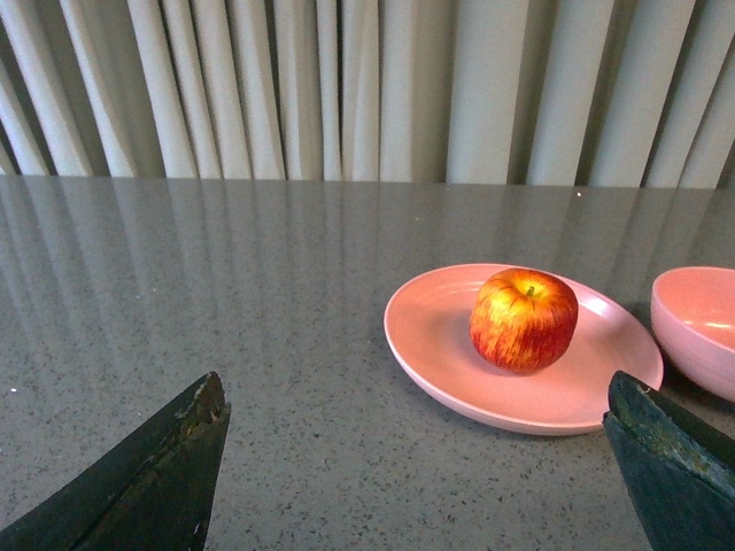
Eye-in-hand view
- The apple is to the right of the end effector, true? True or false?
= true
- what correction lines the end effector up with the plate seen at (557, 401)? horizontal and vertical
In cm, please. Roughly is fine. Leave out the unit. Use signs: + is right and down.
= +12, +15
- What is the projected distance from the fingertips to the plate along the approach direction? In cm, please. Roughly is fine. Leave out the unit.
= 15
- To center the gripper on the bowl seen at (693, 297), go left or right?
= right
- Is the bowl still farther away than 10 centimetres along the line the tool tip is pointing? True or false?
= true
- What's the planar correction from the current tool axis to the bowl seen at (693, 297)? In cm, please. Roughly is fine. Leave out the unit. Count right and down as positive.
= +25, +12
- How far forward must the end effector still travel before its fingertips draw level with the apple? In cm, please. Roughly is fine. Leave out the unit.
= 17
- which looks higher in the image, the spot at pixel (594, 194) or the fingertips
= the spot at pixel (594, 194)
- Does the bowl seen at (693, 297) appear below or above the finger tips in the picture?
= above
